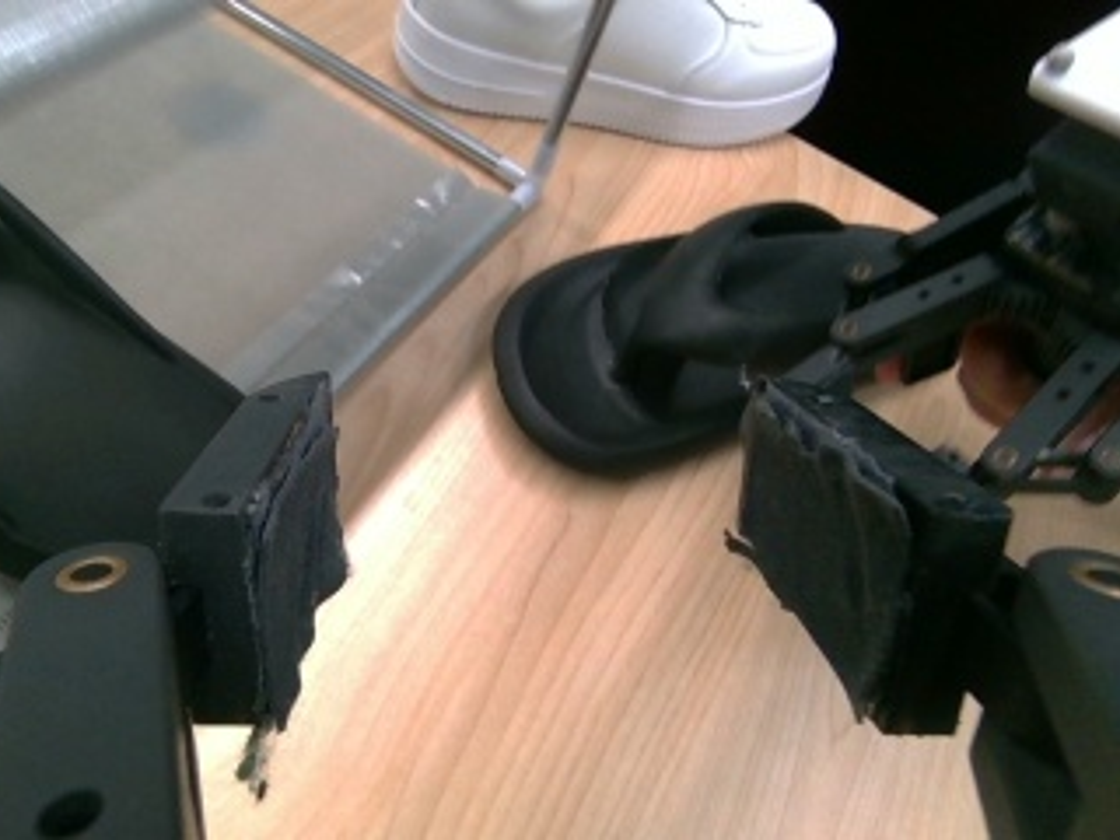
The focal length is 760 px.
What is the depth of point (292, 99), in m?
0.405
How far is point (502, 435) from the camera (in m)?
0.327
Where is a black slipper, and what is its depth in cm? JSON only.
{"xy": [638, 330], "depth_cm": 32.5}
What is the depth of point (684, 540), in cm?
31.8
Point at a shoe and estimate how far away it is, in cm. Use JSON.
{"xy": [708, 68], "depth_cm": 42.5}
